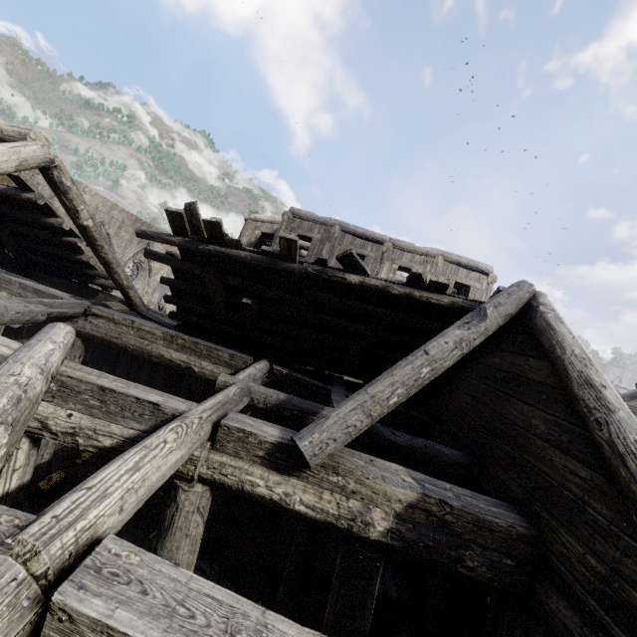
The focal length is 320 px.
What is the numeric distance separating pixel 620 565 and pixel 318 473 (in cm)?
291

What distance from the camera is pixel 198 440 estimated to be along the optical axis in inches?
140

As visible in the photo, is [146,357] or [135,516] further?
[135,516]

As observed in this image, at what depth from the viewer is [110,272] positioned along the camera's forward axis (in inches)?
333

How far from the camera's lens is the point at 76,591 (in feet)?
5.03

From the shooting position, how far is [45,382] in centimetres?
296

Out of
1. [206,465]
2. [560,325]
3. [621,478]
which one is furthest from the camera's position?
[560,325]

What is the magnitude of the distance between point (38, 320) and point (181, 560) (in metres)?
5.61

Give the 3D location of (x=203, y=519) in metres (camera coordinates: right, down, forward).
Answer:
(-1.47, 2.56, 4.06)

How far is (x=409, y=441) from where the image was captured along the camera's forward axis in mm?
5613

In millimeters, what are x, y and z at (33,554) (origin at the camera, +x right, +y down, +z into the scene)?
(-1456, 1207, 1626)

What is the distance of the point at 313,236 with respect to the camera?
526 inches

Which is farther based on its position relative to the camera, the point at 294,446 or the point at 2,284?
the point at 2,284

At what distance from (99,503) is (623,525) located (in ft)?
14.3

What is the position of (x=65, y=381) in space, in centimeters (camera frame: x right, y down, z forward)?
(-312, 78, 392)

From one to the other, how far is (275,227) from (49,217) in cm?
941

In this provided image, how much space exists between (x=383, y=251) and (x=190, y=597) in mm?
12811

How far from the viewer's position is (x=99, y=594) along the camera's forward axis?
5.11 ft

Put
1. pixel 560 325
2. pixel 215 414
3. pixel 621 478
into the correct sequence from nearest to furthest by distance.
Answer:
pixel 621 478 → pixel 215 414 → pixel 560 325

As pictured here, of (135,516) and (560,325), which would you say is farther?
(135,516)

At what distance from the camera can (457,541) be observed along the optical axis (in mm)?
3779

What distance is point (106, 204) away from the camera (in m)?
18.2

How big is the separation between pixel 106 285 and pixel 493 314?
1118cm
